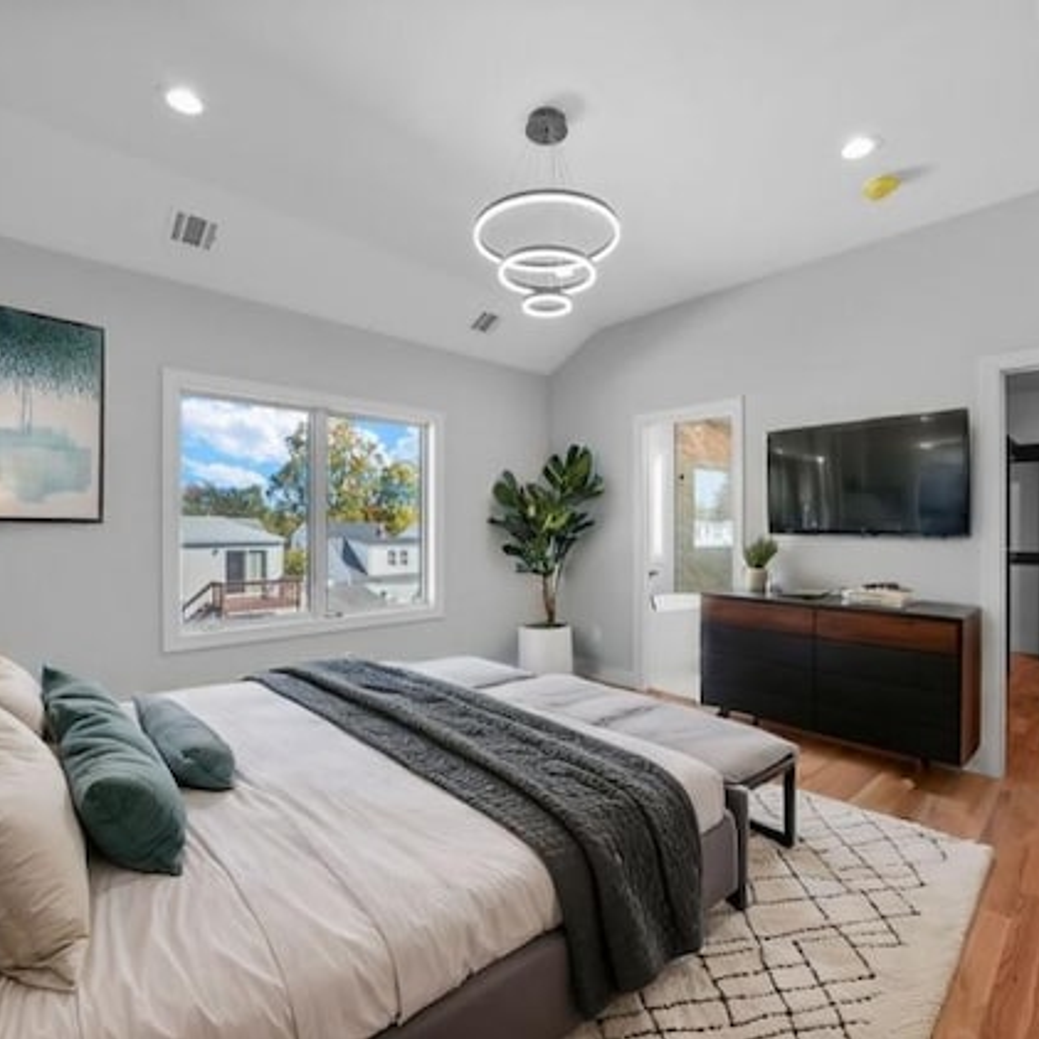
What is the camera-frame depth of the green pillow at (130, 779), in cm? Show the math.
Opposite edges: (97, 703), (158, 875)
Actual span across the line of sight ≈ 40.0 cm
Span in pixels = √((158 - 97)² + (875 - 703)²) = 182 px
Focal length ≈ 640 px
Depth = focal length · actual span / span in pixels = 640 · 40.0 / 182 = 140.7 cm
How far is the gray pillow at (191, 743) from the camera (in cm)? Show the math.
Opposite edges: (155, 694), (218, 791)
Actual span across the line of sight ≈ 33.3 cm
Span in pixels = √((218 - 155)² + (791 - 694)²) = 116 px
Depth = focal length · actual span / span in pixels = 640 · 33.3 / 116 = 183.7 cm
